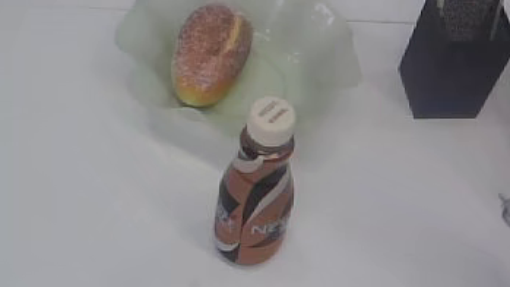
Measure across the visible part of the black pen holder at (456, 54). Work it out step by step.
True size ≈ 9.5 cm
Edge pixels: (410, 37), (500, 73)
Apparent size = sqrt((500 - 410)^2 + (73 - 37)^2) = 97 px
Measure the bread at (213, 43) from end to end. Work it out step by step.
True size ≈ 9.5 cm
Edge pixels: (184, 103), (230, 11)
Apparent size = sqrt((230 - 184)^2 + (103 - 11)^2) = 103 px
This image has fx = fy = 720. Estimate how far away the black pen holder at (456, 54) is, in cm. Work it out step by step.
Distance = focal length * true size / apparent size = 720 * 9.5 / 97 = 70.5 cm
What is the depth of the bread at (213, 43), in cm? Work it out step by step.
Distance = focal length * true size / apparent size = 720 * 9.5 / 103 = 66.4 cm
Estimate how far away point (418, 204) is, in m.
0.667
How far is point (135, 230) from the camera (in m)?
0.586
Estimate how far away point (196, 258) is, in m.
0.584
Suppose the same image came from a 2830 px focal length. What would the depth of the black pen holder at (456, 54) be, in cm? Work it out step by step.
Distance = focal length * true size / apparent size = 2830 * 9.5 / 97 = 277.2 cm
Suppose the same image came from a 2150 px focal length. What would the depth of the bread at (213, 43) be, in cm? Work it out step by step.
Distance = focal length * true size / apparent size = 2150 * 9.5 / 103 = 198.3 cm
